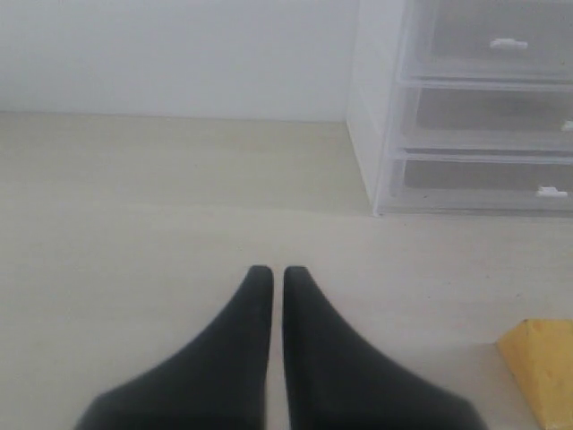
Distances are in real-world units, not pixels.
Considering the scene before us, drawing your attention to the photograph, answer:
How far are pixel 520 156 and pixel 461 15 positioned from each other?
151 mm

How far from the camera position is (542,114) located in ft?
1.376

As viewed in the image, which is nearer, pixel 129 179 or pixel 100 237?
pixel 100 237

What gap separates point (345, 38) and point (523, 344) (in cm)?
44.6

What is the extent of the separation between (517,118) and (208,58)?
0.403 meters

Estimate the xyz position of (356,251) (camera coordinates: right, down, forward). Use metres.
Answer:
(0.068, 0.053, 0.418)

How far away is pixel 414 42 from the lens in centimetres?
38.3

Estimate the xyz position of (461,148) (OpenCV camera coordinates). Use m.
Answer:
(0.170, -0.045, 0.427)

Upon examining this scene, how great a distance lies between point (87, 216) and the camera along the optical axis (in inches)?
17.85

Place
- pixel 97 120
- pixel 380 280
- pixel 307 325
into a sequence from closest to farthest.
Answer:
pixel 307 325
pixel 380 280
pixel 97 120

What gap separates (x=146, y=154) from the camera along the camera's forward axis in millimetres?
568

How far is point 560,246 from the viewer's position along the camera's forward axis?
1.419 feet

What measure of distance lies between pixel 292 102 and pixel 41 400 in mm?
487

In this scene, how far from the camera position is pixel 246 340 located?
0.077m

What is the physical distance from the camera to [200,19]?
594mm

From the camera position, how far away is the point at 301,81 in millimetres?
637

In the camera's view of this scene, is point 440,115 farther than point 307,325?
Yes

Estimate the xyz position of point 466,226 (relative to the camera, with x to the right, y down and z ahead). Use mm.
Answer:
(188, 32, 457)

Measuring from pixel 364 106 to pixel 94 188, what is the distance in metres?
0.325

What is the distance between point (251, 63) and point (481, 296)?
427 mm

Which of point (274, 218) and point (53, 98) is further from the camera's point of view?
point (53, 98)

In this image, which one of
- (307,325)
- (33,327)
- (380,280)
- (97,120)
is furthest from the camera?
(97,120)

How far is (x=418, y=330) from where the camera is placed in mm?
342
